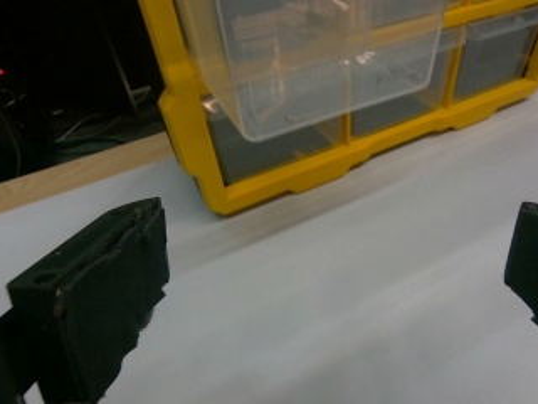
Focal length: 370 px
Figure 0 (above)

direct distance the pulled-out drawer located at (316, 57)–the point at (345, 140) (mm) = 154
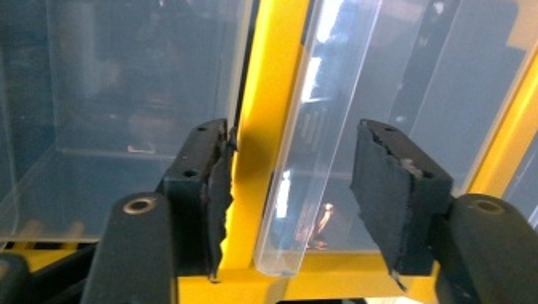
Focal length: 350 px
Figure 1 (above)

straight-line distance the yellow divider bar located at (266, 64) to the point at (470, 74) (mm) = 70
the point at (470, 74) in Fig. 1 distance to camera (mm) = 116
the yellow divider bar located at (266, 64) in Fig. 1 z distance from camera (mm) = 96
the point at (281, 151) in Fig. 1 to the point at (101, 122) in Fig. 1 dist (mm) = 56
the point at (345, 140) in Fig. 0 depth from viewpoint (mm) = 324
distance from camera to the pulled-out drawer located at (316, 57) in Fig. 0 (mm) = 178
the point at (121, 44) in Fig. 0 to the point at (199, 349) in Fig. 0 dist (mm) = 1522
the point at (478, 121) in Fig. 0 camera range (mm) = 371
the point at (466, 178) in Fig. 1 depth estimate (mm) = 135
